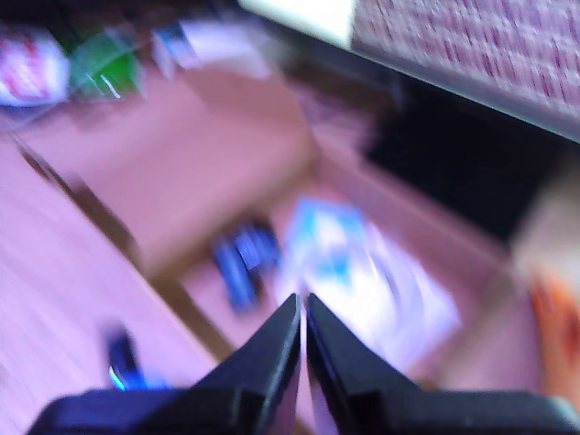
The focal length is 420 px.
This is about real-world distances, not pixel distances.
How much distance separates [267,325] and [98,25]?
2.078ft

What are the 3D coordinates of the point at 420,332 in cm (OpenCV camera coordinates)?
(10.6, 9.5, 34.0)

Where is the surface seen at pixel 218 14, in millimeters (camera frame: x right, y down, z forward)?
(-95, -271, 558)

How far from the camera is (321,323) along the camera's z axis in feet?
0.352

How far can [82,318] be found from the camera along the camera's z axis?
36.2 centimetres

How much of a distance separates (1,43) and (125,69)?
0.556ft

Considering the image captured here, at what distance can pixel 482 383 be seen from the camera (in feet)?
1.038

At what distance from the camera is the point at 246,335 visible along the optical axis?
34.6 cm

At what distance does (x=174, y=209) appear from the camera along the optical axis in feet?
1.180

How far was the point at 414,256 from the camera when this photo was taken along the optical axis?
38.5 cm

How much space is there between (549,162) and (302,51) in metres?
0.339

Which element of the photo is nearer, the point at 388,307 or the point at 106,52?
the point at 388,307

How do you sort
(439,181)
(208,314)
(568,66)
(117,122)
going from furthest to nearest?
(117,122) → (439,181) → (208,314) → (568,66)

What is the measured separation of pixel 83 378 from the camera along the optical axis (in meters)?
0.330

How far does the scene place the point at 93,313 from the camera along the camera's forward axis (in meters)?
0.364

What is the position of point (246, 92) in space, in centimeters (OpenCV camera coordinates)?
(-4.5, -13.1, 43.6)

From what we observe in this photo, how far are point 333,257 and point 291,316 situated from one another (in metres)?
0.274

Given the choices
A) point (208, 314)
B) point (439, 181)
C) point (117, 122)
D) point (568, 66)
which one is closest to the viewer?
point (568, 66)

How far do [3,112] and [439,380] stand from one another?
57.3cm

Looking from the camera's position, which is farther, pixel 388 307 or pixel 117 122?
pixel 117 122

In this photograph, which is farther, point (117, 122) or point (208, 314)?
point (117, 122)

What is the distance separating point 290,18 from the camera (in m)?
0.426

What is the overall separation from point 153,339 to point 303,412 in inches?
5.35
